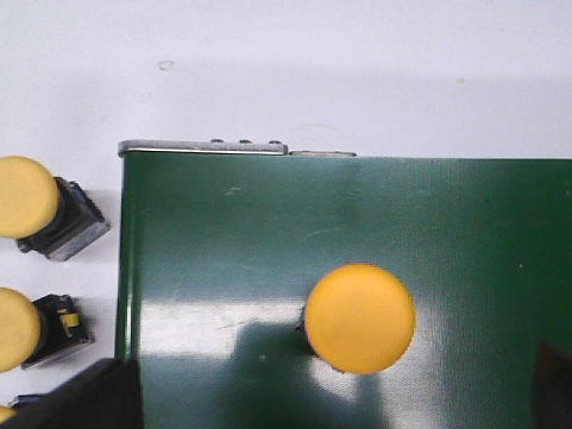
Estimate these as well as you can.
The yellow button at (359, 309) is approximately 35 mm in width.
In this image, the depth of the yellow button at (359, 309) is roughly 185 mm.
